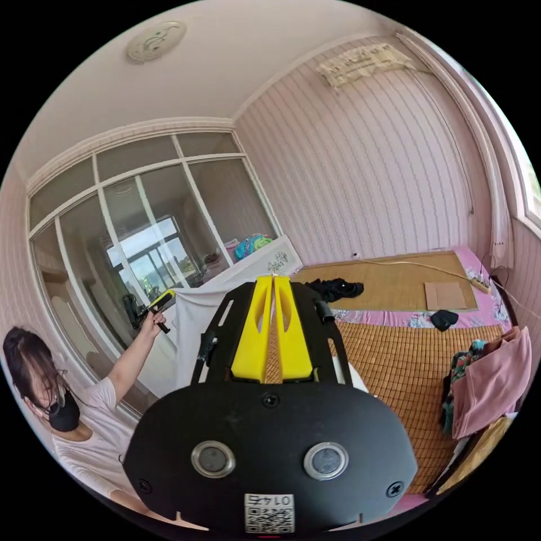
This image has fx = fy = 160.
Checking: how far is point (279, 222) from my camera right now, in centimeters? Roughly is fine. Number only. 233
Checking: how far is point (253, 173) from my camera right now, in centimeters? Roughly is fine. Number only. 207
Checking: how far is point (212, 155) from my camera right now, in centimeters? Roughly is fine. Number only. 168
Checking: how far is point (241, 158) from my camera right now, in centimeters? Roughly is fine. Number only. 200
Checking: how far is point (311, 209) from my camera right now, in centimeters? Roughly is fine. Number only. 190
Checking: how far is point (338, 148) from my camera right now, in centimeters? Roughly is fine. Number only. 130
